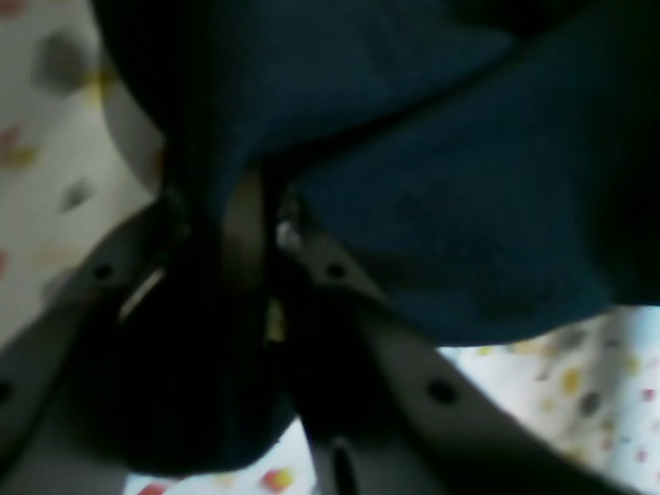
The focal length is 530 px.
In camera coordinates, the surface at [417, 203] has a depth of 17.4 centimetres.
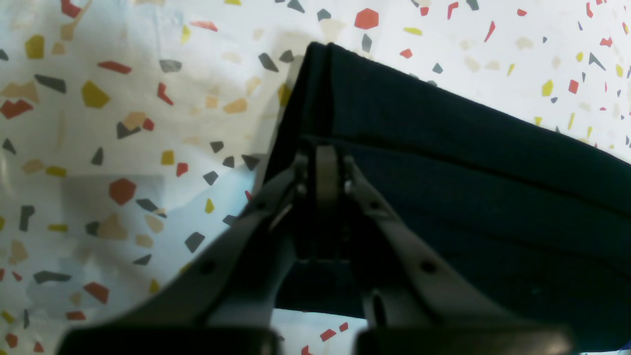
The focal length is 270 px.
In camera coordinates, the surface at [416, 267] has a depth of 6.4 centimetres.
